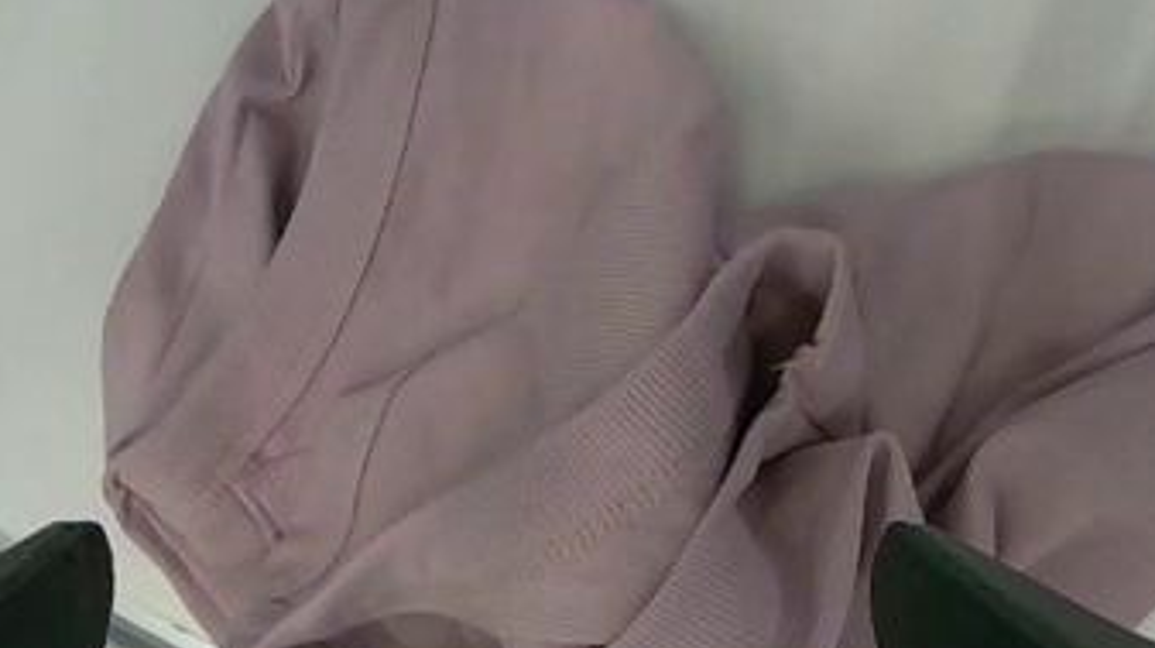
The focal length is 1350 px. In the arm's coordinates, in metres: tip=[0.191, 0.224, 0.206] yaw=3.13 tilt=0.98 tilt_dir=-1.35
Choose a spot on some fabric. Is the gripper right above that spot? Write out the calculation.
Fabric: pixel (563, 454)
Going straight down, the gripper lands at: (688, 524)
Error right in the picture: about -0.022 m
Error up in the picture: about 0.014 m
Picture right, in the arm's axes = (cos(yaw), sin(yaw)) = (cos(3.13), sin(3.13)) = (-1.000, 0.012)
Picture up, in the arm's axes = (-sin(yaw), cos(yaw)) = (-0.012, -1.000)
Move = error right * picture right + error up * picture up = -0.022 * (-1.000, 0.012) + 0.014 * (-0.012, -1.000) = (0.022, -0.014) m
Target = tip + move = (0.191, 0.224) + (0.022, -0.014) = (0.213, 0.210) m
Distance to move = sqrt(0.022^2 + (-0.014)^2) = 0.026 m
Lined up (within 0.02 m)? 0.026 >= 0.02, so no
